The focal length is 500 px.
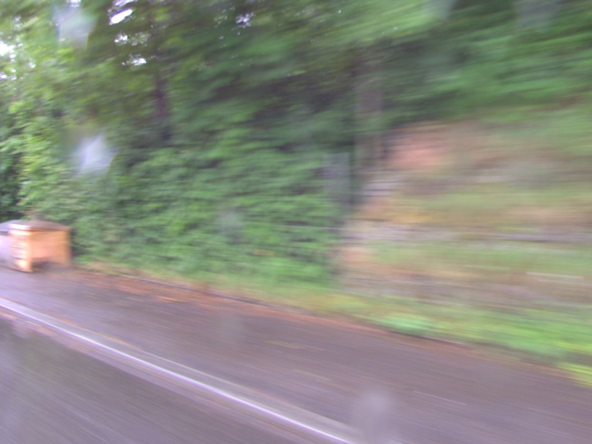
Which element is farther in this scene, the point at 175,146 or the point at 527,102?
the point at 175,146

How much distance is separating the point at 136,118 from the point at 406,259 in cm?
603

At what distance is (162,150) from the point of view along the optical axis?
26.0 feet

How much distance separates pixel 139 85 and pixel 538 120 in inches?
249

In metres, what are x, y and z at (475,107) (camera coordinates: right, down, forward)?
(1.92, -1.19, 5.43)

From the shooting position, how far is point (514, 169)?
15.9ft

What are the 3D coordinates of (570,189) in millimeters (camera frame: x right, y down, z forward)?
(2357, -275, 4438)

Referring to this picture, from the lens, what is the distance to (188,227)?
25.4ft

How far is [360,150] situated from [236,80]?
1881mm

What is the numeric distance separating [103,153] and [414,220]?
241 inches

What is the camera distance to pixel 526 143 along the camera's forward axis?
488 centimetres

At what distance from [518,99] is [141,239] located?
5924 mm

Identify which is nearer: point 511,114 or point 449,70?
point 511,114

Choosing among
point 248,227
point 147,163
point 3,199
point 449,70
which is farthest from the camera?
point 3,199

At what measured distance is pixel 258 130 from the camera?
22.1 feet

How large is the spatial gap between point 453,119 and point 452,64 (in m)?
0.69

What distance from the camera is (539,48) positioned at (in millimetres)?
5109

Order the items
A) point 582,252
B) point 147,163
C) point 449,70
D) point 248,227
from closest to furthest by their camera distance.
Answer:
point 582,252 < point 449,70 < point 248,227 < point 147,163

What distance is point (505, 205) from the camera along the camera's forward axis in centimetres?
473

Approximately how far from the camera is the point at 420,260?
16.3 feet

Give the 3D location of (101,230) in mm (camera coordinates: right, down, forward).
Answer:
(-3587, 142, 9160)

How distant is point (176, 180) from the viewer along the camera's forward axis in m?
7.59
